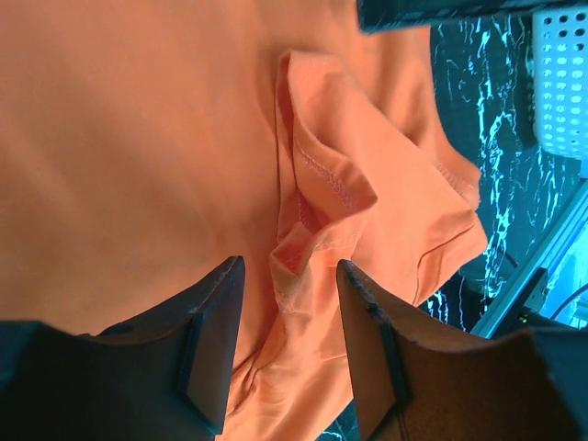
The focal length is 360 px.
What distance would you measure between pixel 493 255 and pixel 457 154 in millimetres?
172

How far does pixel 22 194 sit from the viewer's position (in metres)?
0.11

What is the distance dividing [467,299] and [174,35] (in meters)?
0.35

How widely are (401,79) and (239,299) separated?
0.15 m

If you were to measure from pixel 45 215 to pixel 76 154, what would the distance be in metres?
0.02

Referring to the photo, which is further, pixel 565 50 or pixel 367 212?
pixel 565 50

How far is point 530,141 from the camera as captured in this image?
1.247 feet

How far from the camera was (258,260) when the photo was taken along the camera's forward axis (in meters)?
0.18

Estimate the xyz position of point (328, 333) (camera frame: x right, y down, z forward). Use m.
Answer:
(0.019, 0.062, 0.204)

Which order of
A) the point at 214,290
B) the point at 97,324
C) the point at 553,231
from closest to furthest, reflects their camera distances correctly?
the point at 214,290
the point at 97,324
the point at 553,231

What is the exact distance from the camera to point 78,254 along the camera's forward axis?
0.13m

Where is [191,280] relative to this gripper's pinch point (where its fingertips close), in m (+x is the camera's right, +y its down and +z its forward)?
(-0.044, 0.006, 0.009)

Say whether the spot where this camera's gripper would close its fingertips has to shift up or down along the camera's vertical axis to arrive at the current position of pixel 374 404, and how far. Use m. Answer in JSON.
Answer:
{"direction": "down", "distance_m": 0.025}

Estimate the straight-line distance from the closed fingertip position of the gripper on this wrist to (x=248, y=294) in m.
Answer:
0.04

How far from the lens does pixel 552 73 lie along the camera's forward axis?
32.6 centimetres

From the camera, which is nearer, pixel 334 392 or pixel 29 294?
pixel 29 294

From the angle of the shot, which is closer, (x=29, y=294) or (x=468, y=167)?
(x=29, y=294)

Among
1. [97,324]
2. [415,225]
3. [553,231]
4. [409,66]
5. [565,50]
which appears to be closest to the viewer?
[97,324]

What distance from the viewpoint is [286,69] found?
0.525 feet

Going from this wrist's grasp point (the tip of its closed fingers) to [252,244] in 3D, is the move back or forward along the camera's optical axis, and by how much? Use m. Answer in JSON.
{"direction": "forward", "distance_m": 0.025}

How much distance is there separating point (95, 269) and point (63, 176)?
35mm

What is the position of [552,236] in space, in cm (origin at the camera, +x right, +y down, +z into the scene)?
(36.5, 1.8, 50.2)

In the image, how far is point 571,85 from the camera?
322mm

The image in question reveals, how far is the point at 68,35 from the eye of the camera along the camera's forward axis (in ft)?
0.37

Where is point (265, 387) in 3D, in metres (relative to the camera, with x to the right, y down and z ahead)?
(-0.016, 0.087, 0.190)

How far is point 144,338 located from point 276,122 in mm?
124

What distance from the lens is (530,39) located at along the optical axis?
0.33m
